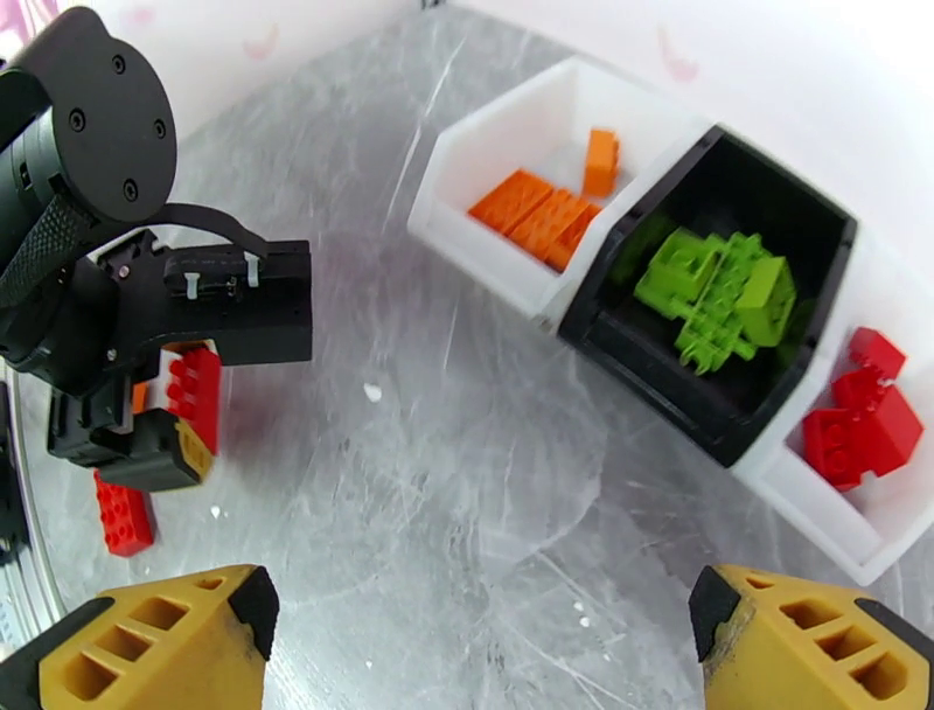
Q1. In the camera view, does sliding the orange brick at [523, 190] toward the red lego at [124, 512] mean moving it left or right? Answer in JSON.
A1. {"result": "left"}

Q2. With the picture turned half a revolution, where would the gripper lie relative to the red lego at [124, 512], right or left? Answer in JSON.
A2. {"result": "left"}

